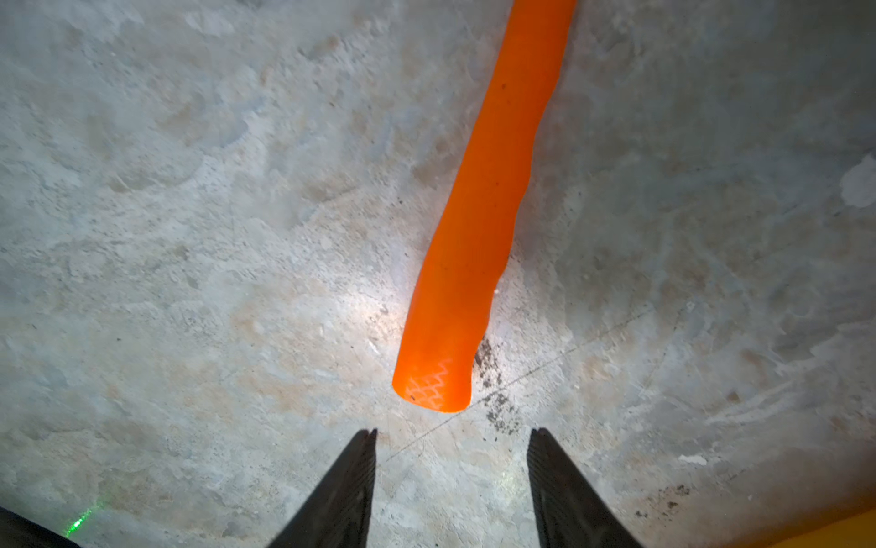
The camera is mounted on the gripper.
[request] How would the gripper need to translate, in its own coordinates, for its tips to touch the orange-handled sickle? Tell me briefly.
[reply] Travel 6 millimeters to the right, 46 millimeters up and 31 millimeters forward.
